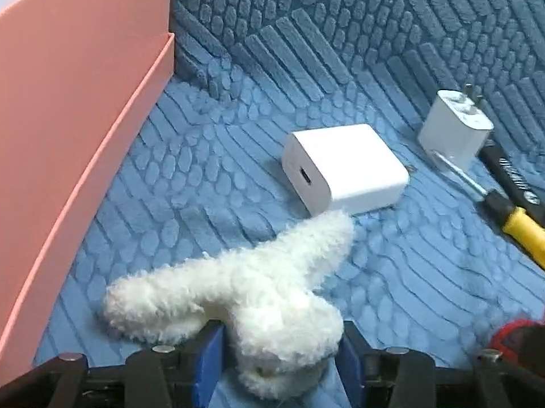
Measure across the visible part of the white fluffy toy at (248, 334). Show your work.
Actual span ≈ 5.7 cm
Endpoints: (222, 251), (269, 398)
Span in pixels = √((269 - 222)² + (398 - 251)²) = 154 px
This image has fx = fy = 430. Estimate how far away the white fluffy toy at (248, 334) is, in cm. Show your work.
Depth = focal length × actual span / span in pixels = 430 × 5.7 / 154 = 15.9 cm
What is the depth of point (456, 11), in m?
0.243
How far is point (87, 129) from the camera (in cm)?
17.0
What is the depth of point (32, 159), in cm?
12.9
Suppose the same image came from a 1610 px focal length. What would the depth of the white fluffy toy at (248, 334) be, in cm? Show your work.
Depth = focal length × actual span / span in pixels = 1610 × 5.7 / 154 = 59.6 cm
